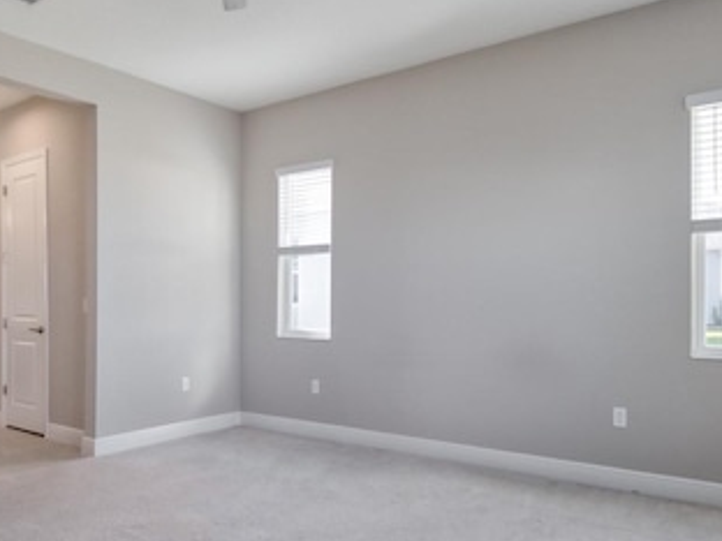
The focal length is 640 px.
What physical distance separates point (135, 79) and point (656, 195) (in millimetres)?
3938

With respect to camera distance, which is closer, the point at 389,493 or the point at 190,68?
the point at 389,493

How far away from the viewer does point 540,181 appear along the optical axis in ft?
14.6

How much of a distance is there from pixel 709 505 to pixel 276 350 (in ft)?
11.6

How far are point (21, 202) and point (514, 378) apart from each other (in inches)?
178

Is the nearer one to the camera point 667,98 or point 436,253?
point 667,98

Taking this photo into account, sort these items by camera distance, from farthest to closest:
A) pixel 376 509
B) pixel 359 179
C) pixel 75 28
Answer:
pixel 359 179 → pixel 75 28 → pixel 376 509

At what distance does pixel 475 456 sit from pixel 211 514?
2.02m

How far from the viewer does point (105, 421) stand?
4.78 m

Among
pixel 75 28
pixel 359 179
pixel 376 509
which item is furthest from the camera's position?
pixel 359 179

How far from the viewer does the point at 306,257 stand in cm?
574

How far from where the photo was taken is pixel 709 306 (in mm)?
3811

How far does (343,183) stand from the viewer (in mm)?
5442

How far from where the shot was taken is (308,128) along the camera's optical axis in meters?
5.72

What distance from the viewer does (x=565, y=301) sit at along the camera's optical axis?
14.0 ft

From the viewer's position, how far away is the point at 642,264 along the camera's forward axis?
4003 mm

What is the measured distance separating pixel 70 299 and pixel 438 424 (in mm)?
3177

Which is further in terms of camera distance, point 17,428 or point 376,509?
point 17,428

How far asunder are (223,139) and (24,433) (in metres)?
3.20

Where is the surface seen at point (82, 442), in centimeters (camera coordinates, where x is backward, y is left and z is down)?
(-488, 220, 137)

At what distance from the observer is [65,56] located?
472 cm

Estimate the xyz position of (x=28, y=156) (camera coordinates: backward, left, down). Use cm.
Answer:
(-568, 295, -99)

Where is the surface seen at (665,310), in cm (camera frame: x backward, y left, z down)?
(-391, -181, 26)
